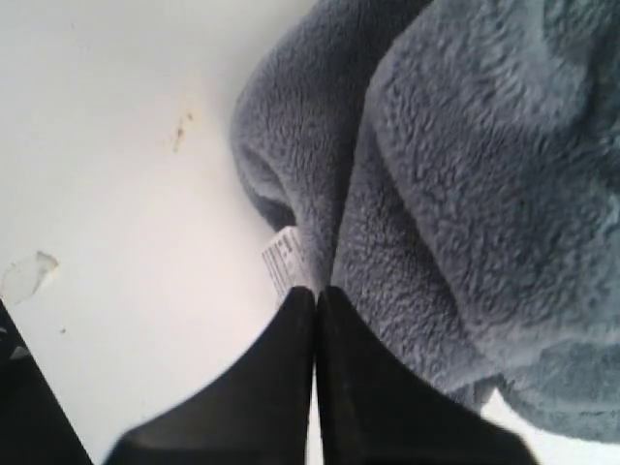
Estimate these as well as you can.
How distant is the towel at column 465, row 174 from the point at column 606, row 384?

Close to 0.120 meters.

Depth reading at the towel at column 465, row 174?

It's about 0.121 meters away.

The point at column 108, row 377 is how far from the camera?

I'd say 0.255 meters.

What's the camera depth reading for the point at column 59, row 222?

0.247 meters or so.

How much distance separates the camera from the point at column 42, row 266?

The camera is 0.253 meters from the point at column 42, row 266.

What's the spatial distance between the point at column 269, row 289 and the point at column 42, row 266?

Looks like 0.124 meters.

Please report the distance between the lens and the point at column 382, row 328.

Depth: 0.155 meters.

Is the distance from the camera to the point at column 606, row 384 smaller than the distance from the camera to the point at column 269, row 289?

Yes

